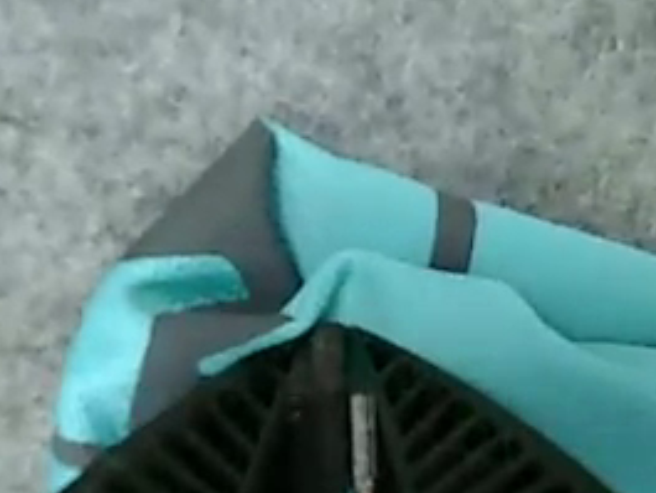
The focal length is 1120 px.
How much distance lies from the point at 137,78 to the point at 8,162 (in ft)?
0.053

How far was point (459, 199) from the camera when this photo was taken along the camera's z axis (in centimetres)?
12.5

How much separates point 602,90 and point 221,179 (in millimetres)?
45

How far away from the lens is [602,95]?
0.128m

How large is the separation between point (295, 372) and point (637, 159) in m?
0.047

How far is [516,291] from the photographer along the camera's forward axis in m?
0.124

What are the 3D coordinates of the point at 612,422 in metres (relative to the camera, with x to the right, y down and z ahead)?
(0.031, 0.019, 0.123)

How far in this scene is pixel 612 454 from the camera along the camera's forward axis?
0.124 meters

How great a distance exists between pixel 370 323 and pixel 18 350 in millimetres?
38

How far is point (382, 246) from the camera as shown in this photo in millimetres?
122

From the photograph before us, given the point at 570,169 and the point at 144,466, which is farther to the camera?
the point at 570,169

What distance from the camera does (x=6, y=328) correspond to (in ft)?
0.411

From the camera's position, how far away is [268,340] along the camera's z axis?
4.77 inches

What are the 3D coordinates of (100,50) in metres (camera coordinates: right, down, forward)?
(-0.024, -0.021, 0.120)

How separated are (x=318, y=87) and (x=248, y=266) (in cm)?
2.1

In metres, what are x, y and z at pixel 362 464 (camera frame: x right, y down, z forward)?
(0.004, 0.023, 0.118)

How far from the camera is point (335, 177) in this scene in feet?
0.399

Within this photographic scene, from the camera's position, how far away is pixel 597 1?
0.125 meters

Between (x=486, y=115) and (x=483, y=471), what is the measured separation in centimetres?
4.3
